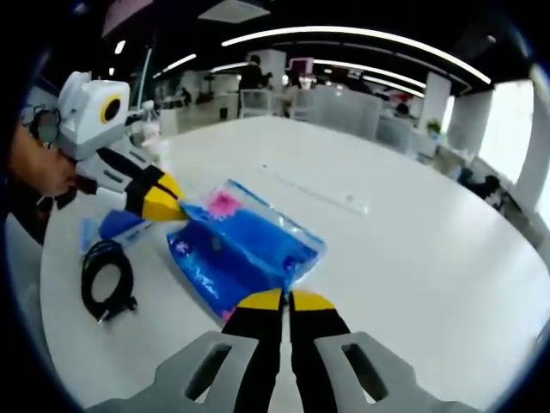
Relative to the camera, the pack seen at column 241, row 246 sits at a depth of 147 mm.
Looking at the spot at column 192, row 182 and the spot at column 322, row 335, the camera sits closer to the spot at column 322, row 335.
By my estimate, the spot at column 356, row 229 is 261 mm from the camera.
The distance from the camera to the spot at column 413, row 272 is 197 mm.
The spot at column 332, row 127 has a depth from the camera of 1032 mm.
distance from the spot at column 192, row 182 to the pack seen at column 241, row 246 is roughly 251 mm
Measured point to point, the spot at column 332, row 127 and the spot at column 232, row 248 are 1096 mm apart.
